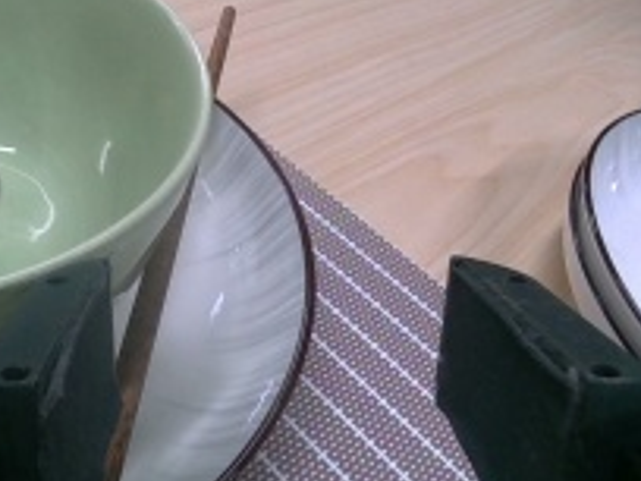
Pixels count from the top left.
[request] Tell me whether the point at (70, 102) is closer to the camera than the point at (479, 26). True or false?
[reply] true
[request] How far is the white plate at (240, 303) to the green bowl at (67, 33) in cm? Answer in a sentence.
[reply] The 3D distance between the white plate at (240, 303) and the green bowl at (67, 33) comes to 8.3 cm.
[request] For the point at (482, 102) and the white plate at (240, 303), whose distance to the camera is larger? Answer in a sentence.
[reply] Of the point at (482, 102) and the white plate at (240, 303), the camera is farther from the point at (482, 102).
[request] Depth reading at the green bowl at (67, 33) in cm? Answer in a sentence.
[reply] From the look of it, the green bowl at (67, 33) is 16.9 cm from the camera.
